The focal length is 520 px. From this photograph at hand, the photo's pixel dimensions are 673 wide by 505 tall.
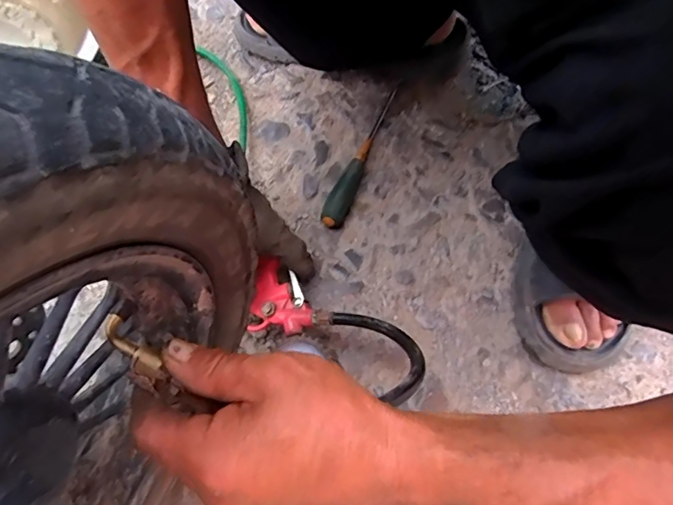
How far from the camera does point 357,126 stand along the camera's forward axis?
607 mm

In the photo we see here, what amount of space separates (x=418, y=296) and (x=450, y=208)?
0.108 meters

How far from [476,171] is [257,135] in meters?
0.253

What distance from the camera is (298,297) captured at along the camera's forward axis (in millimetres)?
483

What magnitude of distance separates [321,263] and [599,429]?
1.076ft

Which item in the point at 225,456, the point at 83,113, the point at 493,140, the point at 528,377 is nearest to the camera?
the point at 83,113

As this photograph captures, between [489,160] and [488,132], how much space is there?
0.044 m

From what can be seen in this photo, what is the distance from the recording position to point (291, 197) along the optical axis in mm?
580

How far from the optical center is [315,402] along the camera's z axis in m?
0.232

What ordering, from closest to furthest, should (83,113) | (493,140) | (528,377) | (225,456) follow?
(83,113) < (225,456) < (528,377) < (493,140)

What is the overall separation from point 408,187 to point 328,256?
4.77 inches

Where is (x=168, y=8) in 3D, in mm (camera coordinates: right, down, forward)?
(-109, -158, 337)

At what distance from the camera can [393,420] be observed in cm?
24.1

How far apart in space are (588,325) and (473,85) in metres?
0.345

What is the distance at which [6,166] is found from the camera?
0.411 ft

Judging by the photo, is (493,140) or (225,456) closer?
(225,456)

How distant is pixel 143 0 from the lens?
32.1 cm

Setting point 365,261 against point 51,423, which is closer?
point 51,423

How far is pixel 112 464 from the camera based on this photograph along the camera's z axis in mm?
339

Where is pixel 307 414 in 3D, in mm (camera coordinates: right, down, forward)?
(-13, 71, 228)

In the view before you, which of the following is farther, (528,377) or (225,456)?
(528,377)

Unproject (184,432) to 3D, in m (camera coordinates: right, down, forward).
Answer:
(-0.068, 0.081, 0.232)

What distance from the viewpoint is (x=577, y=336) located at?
49.0cm
